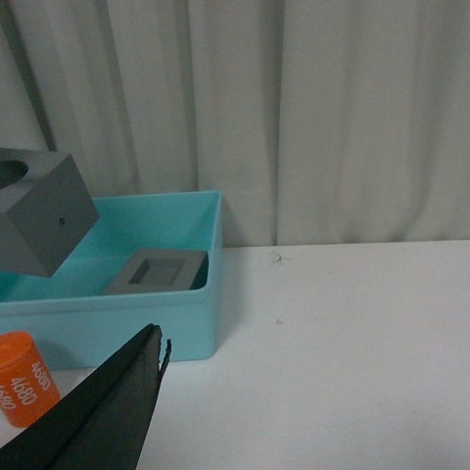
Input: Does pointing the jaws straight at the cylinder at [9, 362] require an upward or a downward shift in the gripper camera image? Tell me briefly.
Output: Down.
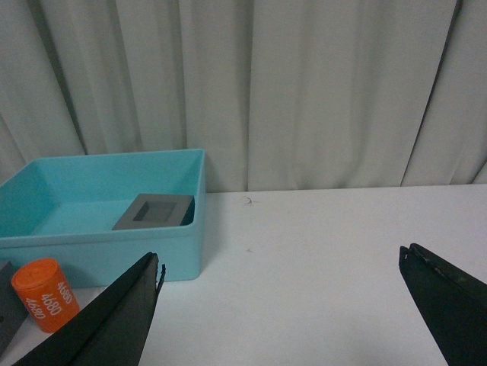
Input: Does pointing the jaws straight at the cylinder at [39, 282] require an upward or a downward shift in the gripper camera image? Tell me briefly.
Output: Down.
